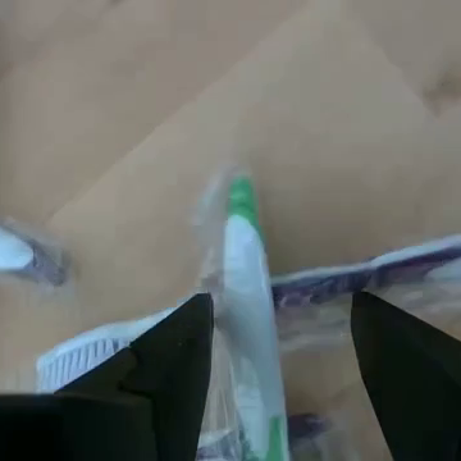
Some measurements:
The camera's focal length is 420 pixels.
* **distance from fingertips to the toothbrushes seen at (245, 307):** 1.1 centimeters
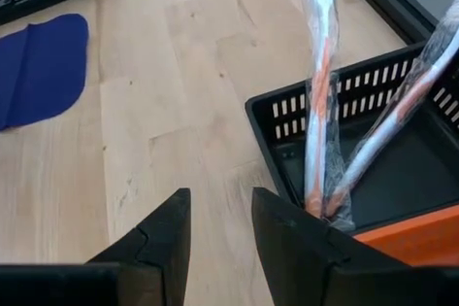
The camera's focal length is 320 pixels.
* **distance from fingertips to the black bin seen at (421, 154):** 20.1 centimeters
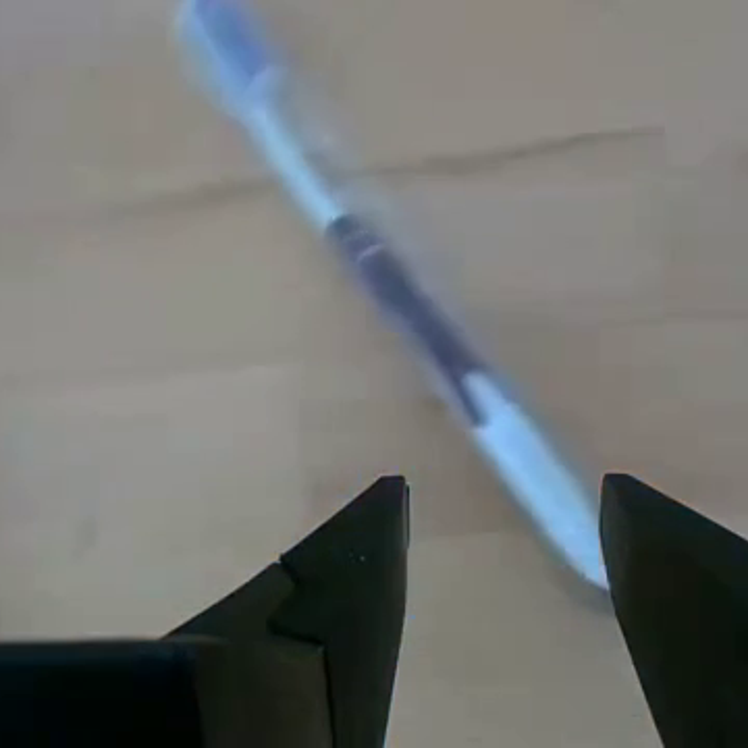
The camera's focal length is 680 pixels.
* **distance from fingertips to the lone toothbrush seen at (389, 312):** 7.0 centimeters
